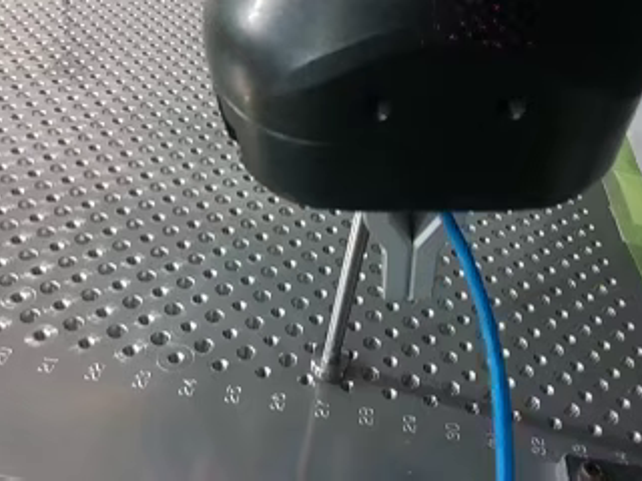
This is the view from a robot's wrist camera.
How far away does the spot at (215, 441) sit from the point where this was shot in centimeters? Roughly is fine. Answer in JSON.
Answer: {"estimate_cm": 25}
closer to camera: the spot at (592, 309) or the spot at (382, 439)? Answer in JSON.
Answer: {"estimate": "spot at (382, 439)"}
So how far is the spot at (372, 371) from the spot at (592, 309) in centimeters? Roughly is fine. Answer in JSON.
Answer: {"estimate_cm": 15}
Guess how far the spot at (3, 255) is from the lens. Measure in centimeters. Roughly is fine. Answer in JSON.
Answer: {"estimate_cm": 32}
